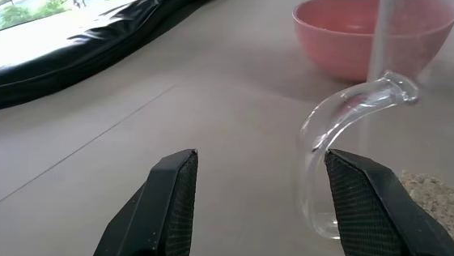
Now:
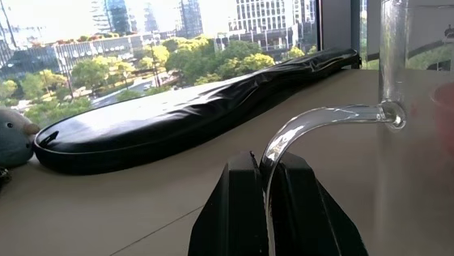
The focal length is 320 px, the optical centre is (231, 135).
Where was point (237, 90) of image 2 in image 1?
[138, 9]
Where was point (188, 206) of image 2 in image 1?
[100, 129]
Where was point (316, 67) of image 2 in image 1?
out of view
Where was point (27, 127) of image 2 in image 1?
out of view
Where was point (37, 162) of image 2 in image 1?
out of view
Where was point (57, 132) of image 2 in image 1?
out of view
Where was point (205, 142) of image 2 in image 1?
[111, 66]
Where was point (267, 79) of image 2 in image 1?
out of view
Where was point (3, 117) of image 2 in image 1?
out of view
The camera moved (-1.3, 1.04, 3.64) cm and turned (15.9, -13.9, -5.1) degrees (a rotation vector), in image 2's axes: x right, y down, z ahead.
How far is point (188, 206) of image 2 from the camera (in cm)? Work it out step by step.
Same point in image 1: (100, 129)
Lens distortion: small
With the camera's turn undone = (100, 129) rotated by (-15.9, 13.9, 5.1) degrees = (179, 209)
Parallax in x = 179 - 188 = -9 px, too small to triangulate
Estimated depth ≈ 23.2 cm
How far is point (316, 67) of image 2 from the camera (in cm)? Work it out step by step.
Same point in image 1: out of view, so can't triangulate
Estimated depth ≈ 51.3 cm
